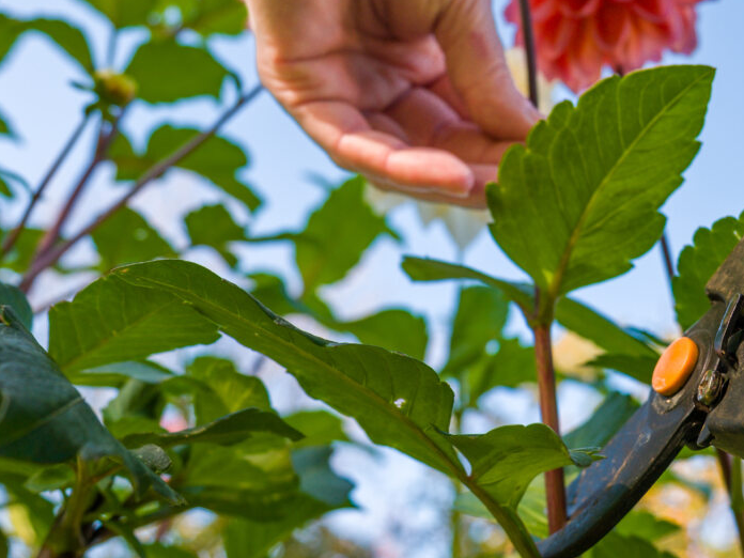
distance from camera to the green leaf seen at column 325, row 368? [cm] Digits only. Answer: 24.3
